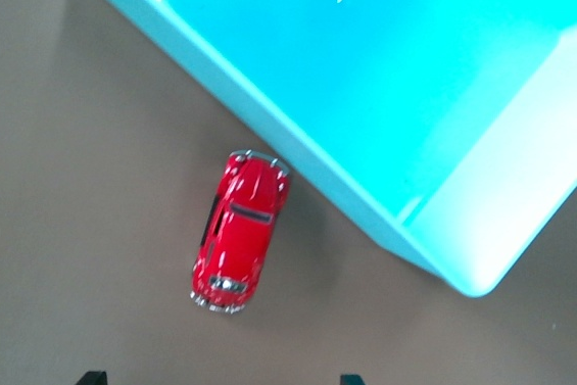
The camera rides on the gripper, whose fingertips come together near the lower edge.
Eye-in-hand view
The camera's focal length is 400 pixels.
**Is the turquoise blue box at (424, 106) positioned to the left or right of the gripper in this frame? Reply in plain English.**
Should be right.

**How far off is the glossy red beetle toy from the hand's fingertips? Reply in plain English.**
The glossy red beetle toy is 0.101 m away.

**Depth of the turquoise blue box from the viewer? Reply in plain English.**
Close to 0.300 m.

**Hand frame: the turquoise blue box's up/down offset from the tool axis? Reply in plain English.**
Just 0.144 m up.

